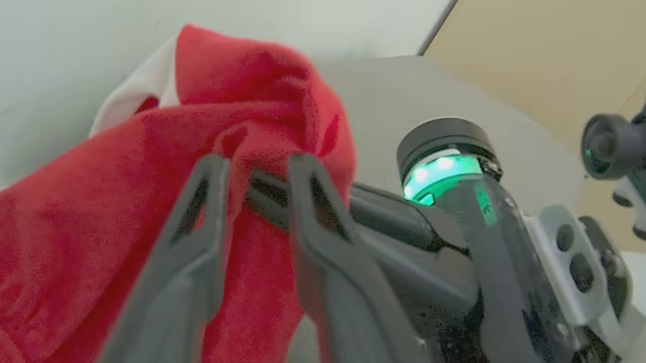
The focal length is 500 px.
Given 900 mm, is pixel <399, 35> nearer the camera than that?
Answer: no
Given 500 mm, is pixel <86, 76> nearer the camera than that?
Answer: no
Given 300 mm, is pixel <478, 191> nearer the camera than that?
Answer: yes
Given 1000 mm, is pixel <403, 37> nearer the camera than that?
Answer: no
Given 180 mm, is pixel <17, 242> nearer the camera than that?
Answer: yes
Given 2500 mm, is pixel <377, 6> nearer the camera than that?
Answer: yes
